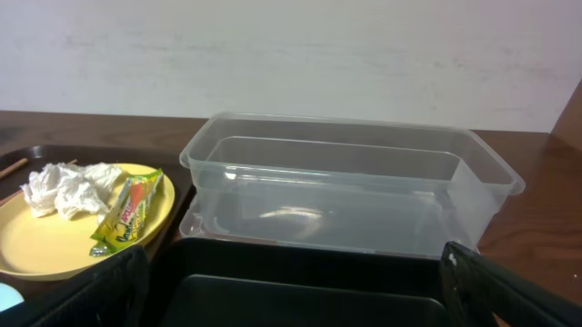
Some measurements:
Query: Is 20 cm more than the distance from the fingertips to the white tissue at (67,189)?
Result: No.
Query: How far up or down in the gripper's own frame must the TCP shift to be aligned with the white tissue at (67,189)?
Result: 9.2 cm down.
